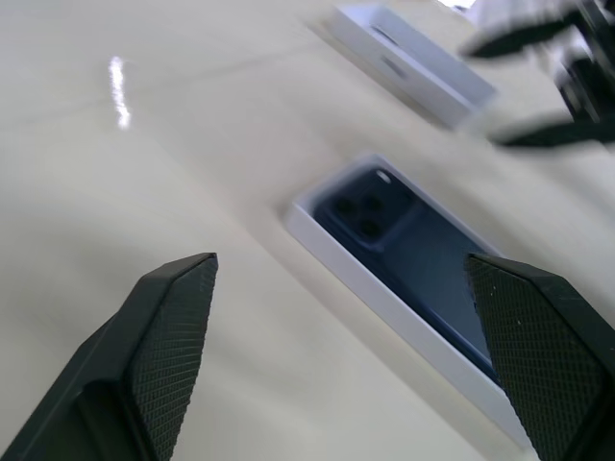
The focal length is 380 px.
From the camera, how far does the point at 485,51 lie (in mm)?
285

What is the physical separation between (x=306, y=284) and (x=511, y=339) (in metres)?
0.128

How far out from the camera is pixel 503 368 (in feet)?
0.268

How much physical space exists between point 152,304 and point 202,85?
0.231 m

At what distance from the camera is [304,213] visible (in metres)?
0.213

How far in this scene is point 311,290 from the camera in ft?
0.651

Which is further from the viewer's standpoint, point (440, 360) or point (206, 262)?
point (440, 360)

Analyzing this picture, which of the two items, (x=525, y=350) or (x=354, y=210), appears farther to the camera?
(x=354, y=210)

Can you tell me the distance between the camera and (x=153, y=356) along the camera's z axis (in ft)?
0.208

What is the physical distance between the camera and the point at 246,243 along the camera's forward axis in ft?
0.655

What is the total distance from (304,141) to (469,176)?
15.4 centimetres

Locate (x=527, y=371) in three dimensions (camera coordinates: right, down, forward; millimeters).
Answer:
(43, 27, 73)

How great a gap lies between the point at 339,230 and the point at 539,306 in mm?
144

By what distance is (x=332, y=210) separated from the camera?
21.9 cm

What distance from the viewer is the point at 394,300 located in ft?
0.647

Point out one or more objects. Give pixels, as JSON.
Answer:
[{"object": "lid", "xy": [413, 66]}]

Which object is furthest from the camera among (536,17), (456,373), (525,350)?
(536,17)

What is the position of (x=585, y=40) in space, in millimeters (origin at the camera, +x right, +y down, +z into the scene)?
(186, -128, 250)
